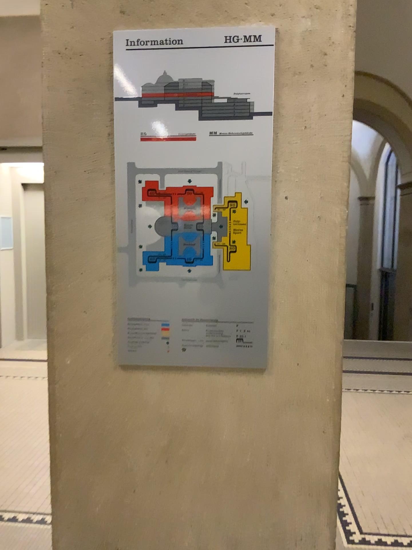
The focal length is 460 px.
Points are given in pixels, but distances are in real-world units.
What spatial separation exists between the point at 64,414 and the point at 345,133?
1.10 m

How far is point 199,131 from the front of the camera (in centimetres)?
121

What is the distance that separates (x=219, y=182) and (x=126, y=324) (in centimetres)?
46

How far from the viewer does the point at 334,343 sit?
124 cm

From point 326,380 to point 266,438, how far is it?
23cm

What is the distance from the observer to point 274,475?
128cm

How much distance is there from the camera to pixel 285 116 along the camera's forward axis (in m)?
1.20

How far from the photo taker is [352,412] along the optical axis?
3.92 meters

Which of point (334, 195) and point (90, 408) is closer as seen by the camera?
point (334, 195)

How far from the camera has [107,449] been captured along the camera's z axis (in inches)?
51.7

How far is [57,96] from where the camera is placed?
1250mm

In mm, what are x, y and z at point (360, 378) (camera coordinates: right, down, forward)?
(1631, 1144, 4797)

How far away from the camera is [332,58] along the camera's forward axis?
1182 mm

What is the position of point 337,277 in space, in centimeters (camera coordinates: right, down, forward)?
(35, 2, 122)

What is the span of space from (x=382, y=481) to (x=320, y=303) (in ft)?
7.17

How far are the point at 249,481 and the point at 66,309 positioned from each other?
71 cm

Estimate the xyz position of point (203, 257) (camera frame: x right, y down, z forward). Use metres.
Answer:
(0.00, -0.03, 1.24)

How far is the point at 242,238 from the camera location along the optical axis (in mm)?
1223

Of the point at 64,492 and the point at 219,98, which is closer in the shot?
the point at 219,98

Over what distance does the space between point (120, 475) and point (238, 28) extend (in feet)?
4.15

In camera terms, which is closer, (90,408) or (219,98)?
(219,98)
